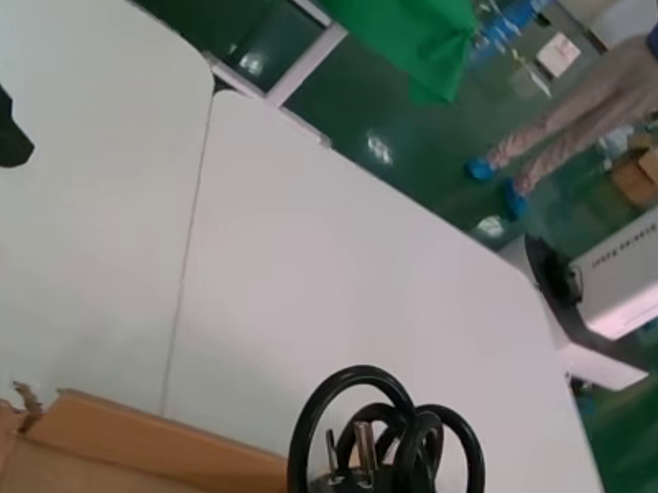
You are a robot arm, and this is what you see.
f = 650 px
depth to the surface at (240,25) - 209.1 centimetres
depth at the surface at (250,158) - 66.6 centimetres
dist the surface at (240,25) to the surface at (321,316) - 169.9 centimetres
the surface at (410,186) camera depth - 219.4 centimetres
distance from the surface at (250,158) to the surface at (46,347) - 30.8 centimetres
